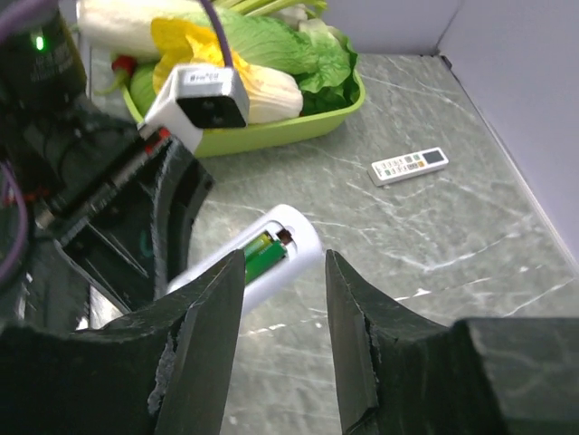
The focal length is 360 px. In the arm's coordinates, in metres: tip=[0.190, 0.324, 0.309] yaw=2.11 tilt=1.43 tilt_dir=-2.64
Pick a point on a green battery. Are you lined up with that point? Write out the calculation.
Green battery: pixel (268, 257)
Going straight down, the gripper lands at: (231, 366)
Gap right in the picture ≈ 0.002 m
Gap up in the picture ≈ 0.028 m
Picture right, in the arm's axes = (cos(yaw), sin(yaw)) = (cos(2.11), sin(2.11)) = (-0.513, 0.858)
Picture up, in the arm's axes = (-sin(yaw), cos(yaw)) = (-0.858, -0.513)
Move = gap right × picture right + gap up × picture up = 0.002 × (-0.513, 0.858) + 0.028 × (-0.858, -0.513) = (-0.025, -0.013) m
New position = tip + move = (0.190, 0.324) + (-0.025, -0.013) = (0.165, 0.311) m
Length of the move = √((-0.025)² + (-0.013)²) = 0.028 m
Lined up (within 0.02 m)? 0.028 ≥ 0.02, so no
